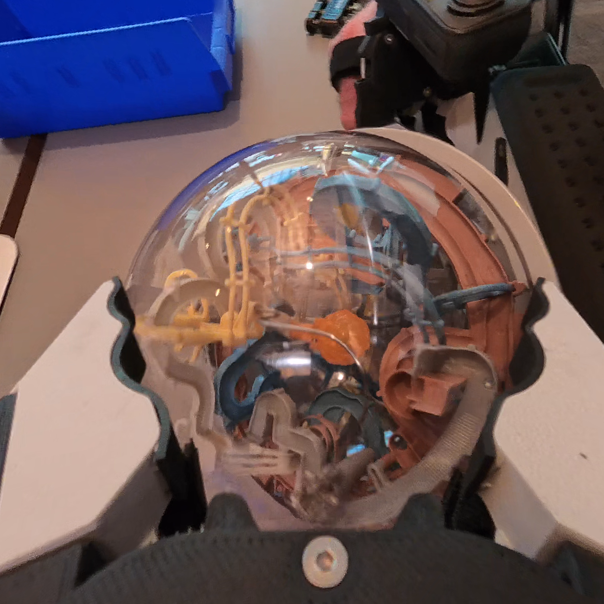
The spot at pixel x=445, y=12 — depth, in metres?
Close to 0.167 metres.
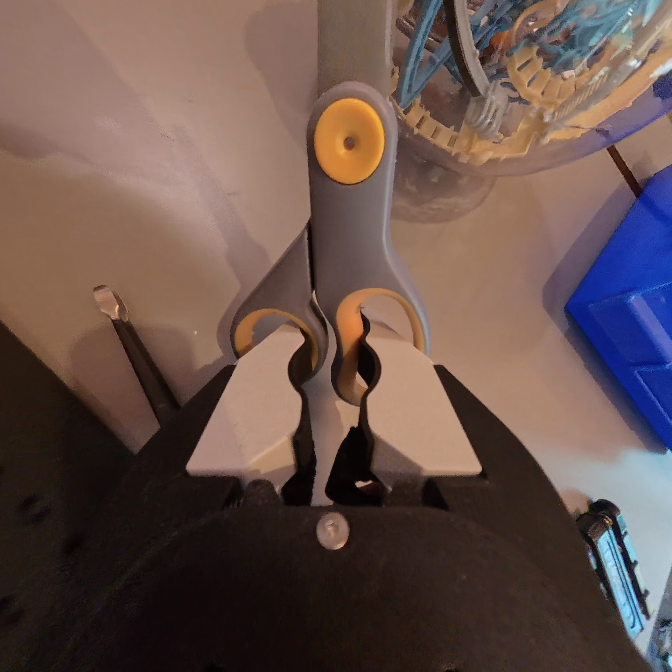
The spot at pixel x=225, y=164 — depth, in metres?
Close to 0.163 metres.
